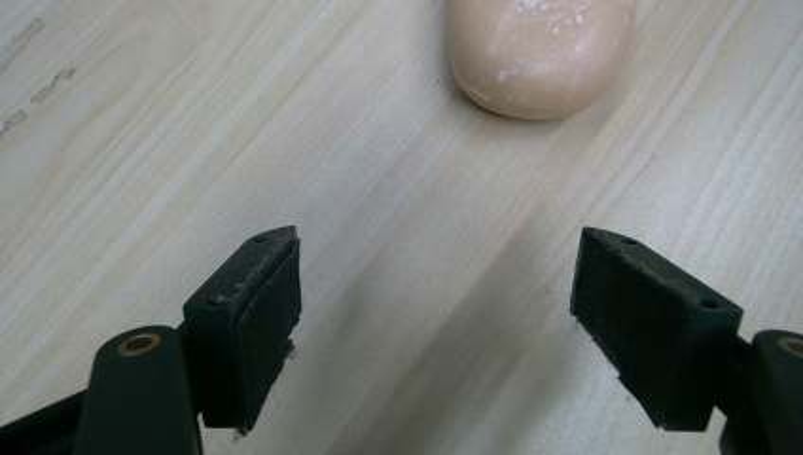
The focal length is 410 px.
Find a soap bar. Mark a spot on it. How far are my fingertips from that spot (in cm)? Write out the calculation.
Where the fingertips would meet: pixel (436, 255), depth ≈ 11.4 cm
Soap bar: pixel (540, 52), depth ≈ 11.7 cm
Ahead = object depth − fingertip depth = 11.7 − 11.4 = 0.3 cm
Right of the fingertips ≈ 3.0 cm
Down from the fingertips ≈ -5.7 cm
Distance = √(ahead² + right² + down²) = √(0.3² + 3.0² + (-5.7)²) = 6.4 cm
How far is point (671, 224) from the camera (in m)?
0.130
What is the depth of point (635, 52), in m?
0.144
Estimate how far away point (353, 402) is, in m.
0.122
